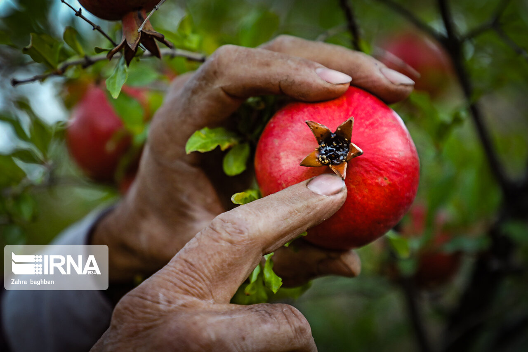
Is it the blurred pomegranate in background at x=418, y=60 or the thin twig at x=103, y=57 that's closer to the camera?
the thin twig
